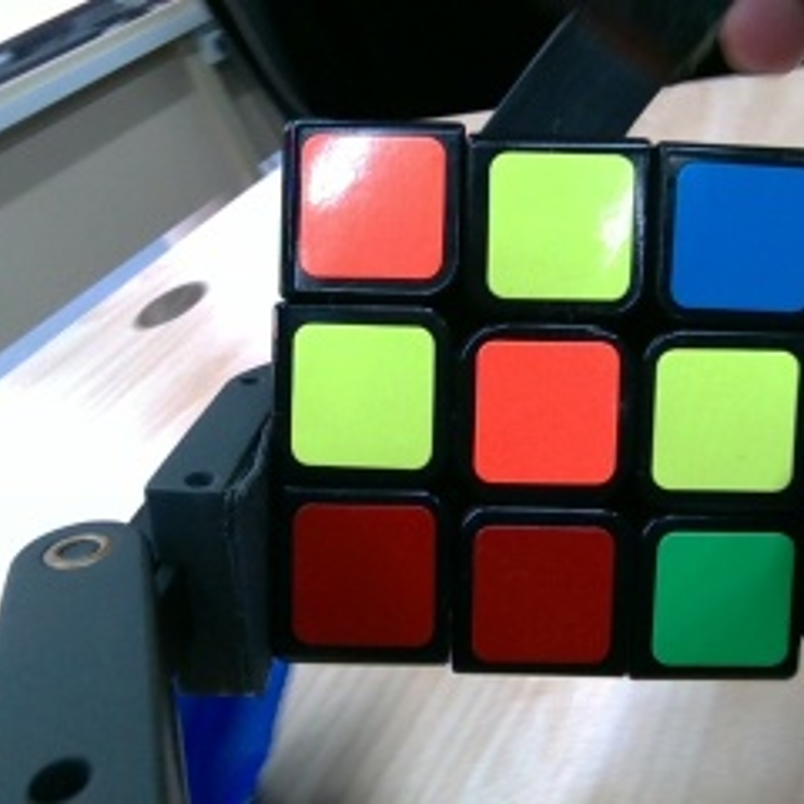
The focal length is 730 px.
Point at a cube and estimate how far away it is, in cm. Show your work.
Position in the image: (547, 410)
Edges: (474, 412), (618, 412)
Size in the image = 618 - 474 = 144 px
True size: about 1.6 cm
Depth = focal length * true size / size in the image = 730 * 1.6 / 144 = 8.1 cm
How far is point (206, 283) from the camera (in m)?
0.462
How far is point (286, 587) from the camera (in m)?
0.080
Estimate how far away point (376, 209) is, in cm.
7.8
